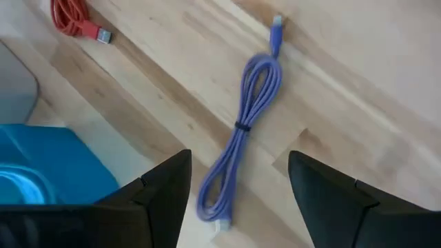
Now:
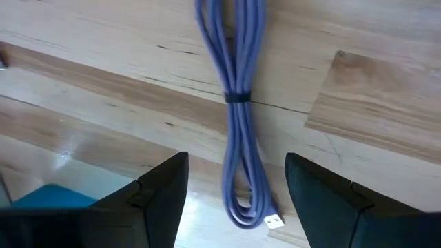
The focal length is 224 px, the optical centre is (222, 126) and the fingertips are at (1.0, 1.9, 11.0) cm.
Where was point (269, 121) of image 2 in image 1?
[252, 153]
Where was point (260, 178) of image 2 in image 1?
[230, 189]
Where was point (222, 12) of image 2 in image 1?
[256, 80]
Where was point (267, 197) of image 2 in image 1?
[228, 204]
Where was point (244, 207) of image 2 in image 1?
[208, 205]
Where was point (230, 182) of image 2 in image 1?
[207, 184]
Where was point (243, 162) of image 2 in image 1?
[224, 173]
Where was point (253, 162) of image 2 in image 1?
[231, 175]
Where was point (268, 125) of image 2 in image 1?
[250, 156]
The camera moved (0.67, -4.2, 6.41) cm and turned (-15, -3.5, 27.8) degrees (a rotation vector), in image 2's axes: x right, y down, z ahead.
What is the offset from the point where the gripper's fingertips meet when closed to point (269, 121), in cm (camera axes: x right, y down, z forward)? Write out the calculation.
Same point in image 1: (252, 153)
Lens distortion: small
With the camera's turn undone = (252, 153) rotated by (15, 3.5, -27.8) degrees = (261, 75)
Disparity in y = 75 - 121 = -46 px
Pixels from centre = 75 - 126 = -51 px
Depth = (focal length * move down - pixels from centre * move ahead) / disparity = (224 * (-4.2) - (-51) * 6.41) / (-46) = (-940.8 - (-326.91)) / (-46) = -613.89 / (-46) = 13.3 cm
Right of the camera = (x - centre x) * depth / focal length = (269 - 222) * 13.3 / 224 = 2.8 cm
Down from the camera = (y - centre y) * depth / focal length = (121 - 126) * 13.3 / 224 = -0.3 cm
Offset = (right, down, depth) - fingertips = (2.8, -0.3, 13.3) - (1.0, 1.9, 11.0) = (1.8, -2.2, 2.3) cm
Between the fingers? no
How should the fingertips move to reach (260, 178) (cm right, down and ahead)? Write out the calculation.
Same point in image 1: (230, 189)
Lens distortion: small
With the camera's turn undone = (230, 189) rotated by (15, 3.5, -27.8) degrees = (257, 117)
Disparity in y = 117 - 178 = -61 px
Pixels from centre = 117 - 126 = -9 px
Depth = (focal length * move down - pixels from centre * move ahead) / disparity = (224 * (-4.2) - (-9) * 6.41) / (-61) = (-940.8 - (-57.69)) / (-61) = -883.11 / (-61) = 14.5 cm
Right of the camera = (x - centre x) * depth / focal length = (260 - 222) * 14.5 / 224 = 2.5 cm
Down from the camera = (y - centre y) * depth / focal length = (178 - 126) * 14.5 / 224 = 3.4 cm
Offset = (right, down, depth) - fingertips = (2.5, 3.4, 14.5) - (1.0, 1.9, 11.0) = (1.5, 1.5, 3.5) cm
Between the fingers? no
